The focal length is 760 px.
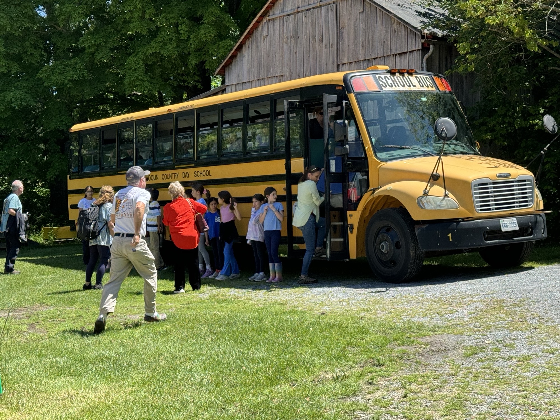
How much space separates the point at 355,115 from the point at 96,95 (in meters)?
17.6

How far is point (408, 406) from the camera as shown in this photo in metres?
5.11

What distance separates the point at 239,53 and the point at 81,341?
16.9 m

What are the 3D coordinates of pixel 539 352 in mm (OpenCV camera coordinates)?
(2061, 1129, 6070)

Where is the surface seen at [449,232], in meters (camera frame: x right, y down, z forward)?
(2.22, 0.29, 9.98)

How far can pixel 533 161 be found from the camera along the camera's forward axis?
1313 centimetres

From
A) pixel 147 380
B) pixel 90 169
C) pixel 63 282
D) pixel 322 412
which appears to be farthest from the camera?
pixel 90 169

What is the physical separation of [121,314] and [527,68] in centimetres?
1001

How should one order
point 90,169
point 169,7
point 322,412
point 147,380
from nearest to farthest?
1. point 322,412
2. point 147,380
3. point 90,169
4. point 169,7

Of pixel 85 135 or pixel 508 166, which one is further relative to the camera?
pixel 85 135

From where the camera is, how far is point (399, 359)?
6.24 m

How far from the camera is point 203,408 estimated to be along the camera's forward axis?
533 cm

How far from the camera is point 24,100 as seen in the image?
24031 millimetres

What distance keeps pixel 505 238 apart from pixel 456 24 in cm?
706

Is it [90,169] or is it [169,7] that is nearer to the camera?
[90,169]

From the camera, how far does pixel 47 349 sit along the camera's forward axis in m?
7.46

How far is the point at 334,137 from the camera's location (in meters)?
11.2

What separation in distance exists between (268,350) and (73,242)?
19745 mm

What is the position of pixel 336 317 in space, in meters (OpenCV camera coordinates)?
(0.60, 1.15, 8.12)

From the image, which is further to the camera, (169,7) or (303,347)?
(169,7)

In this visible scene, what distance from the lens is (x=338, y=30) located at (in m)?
20.0

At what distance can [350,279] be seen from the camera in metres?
11.8

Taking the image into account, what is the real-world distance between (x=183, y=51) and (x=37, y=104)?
5280 millimetres
